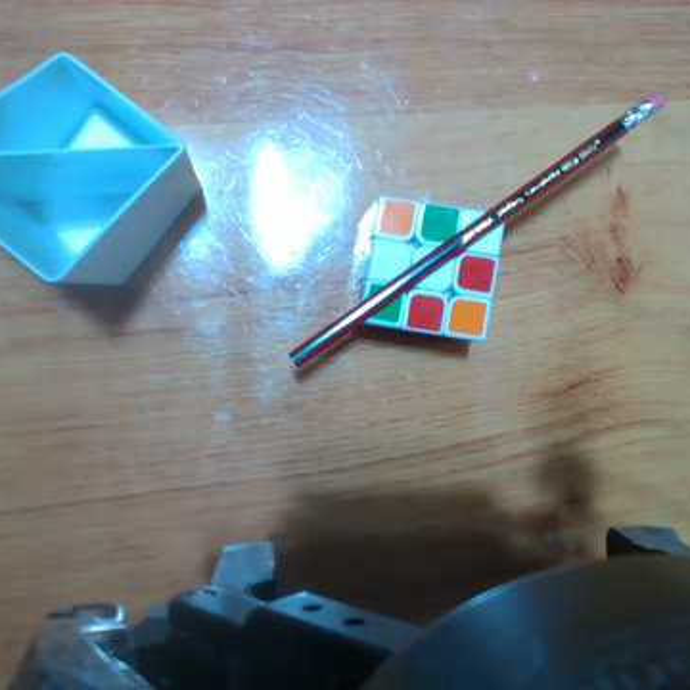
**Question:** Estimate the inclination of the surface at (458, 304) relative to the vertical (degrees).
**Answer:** 88

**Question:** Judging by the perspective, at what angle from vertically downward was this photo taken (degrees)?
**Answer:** 4

